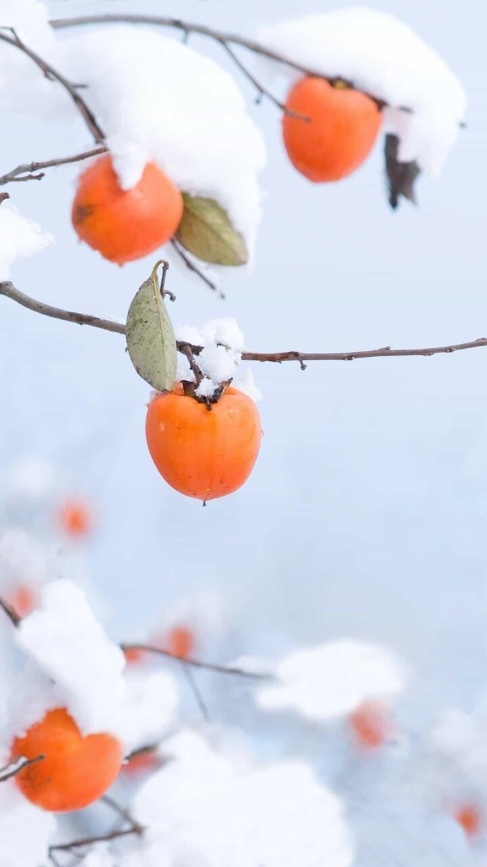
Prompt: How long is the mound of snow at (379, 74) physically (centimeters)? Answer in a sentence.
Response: The estimate for the length of the mound of snow at (379, 74) is 11.3 cm.

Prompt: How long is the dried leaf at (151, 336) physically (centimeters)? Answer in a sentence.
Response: The estimate for the length of the dried leaf at (151, 336) is 6.4 cm.

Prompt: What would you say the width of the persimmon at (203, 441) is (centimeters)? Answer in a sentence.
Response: A grasp on the persimmon at (203, 441) requires a jaw opening of about 6.2 cm.

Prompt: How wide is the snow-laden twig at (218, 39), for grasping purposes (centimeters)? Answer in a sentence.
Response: The real-world width of the snow-laden twig at (218, 39) is close to 0.4 cm.

